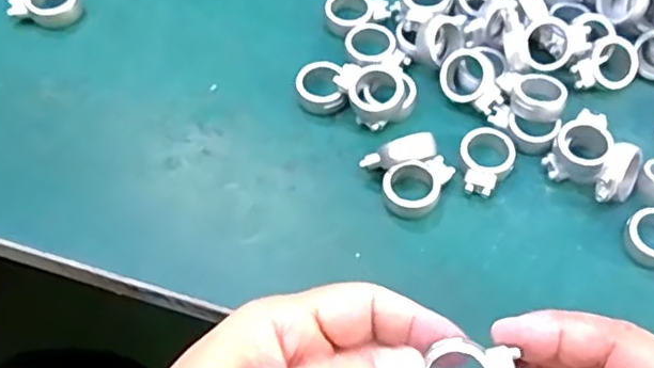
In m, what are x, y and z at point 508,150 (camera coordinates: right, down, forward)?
(0.084, -0.016, 0.312)

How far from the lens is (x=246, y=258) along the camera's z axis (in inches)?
11.88

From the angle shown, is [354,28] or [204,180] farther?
[354,28]

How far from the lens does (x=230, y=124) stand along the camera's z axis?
0.341 meters

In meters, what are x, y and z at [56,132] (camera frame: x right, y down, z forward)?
(-0.125, -0.023, 0.342)

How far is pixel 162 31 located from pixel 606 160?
231 mm

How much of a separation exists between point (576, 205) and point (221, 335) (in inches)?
6.78

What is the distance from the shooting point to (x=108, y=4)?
15.12 inches

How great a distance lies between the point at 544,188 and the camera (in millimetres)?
308

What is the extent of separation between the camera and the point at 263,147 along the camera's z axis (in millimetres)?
334

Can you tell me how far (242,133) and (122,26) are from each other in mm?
93

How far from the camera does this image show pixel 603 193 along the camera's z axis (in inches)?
11.17

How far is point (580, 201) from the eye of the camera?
0.303m

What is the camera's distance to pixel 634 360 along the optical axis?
188 mm

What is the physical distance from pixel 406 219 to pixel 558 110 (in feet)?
0.291

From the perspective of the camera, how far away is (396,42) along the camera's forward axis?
35.1 cm

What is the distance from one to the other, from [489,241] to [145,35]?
0.205m

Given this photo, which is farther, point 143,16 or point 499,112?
point 143,16

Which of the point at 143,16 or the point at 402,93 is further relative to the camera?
the point at 143,16

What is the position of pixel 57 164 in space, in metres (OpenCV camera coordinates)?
(-0.121, -0.008, 0.332)
